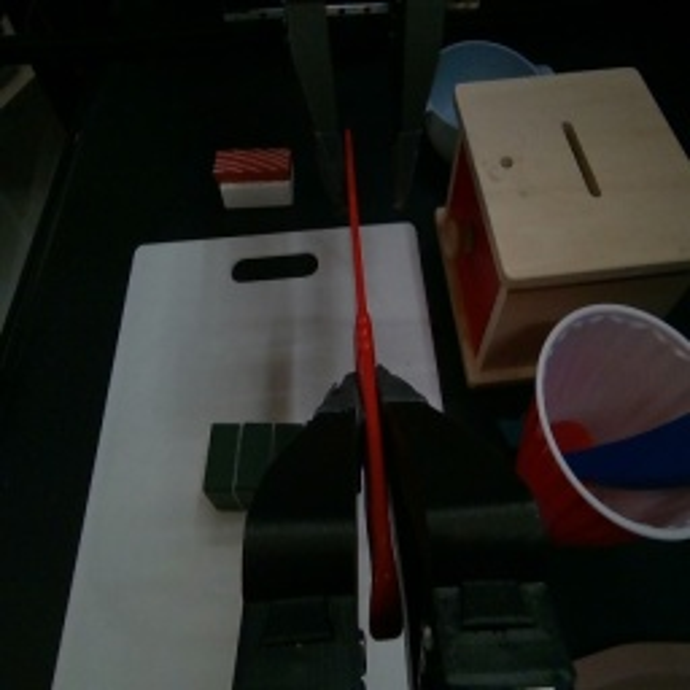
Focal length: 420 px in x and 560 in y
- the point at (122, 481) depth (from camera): 32 centimetres
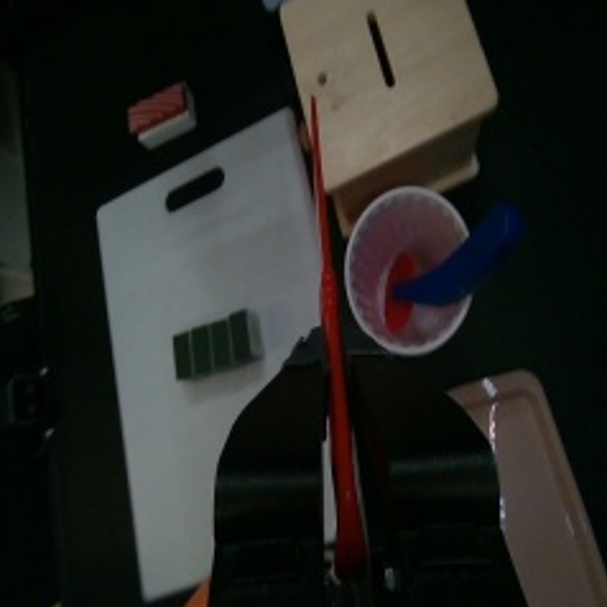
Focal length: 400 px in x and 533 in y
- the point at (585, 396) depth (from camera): 37 centimetres
